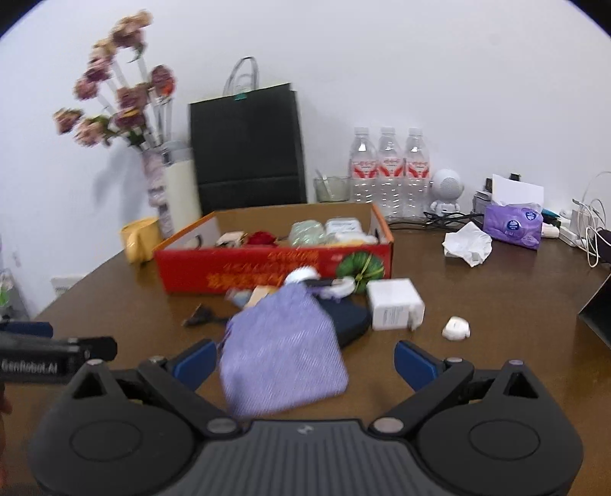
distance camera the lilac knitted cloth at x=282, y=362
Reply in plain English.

Looking through the camera, the lilac knitted cloth at x=282, y=362 is about 0.22 meters away.

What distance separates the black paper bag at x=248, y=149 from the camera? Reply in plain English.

The camera sees the black paper bag at x=248, y=149 at a depth of 0.55 meters.

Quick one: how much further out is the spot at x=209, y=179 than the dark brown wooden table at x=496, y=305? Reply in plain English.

The additional distance from the camera to the spot at x=209, y=179, beyond the dark brown wooden table at x=496, y=305, is 0.28 meters.

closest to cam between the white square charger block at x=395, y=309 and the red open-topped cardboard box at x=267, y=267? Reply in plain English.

Of the white square charger block at x=395, y=309 and the red open-topped cardboard box at x=267, y=267, the lower depth value goes to the white square charger block.

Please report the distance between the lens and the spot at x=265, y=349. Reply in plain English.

The spot at x=265, y=349 lies at roughly 0.23 meters from the camera.

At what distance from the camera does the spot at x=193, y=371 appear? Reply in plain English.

The spot at x=193, y=371 sits 0.10 meters from the camera.

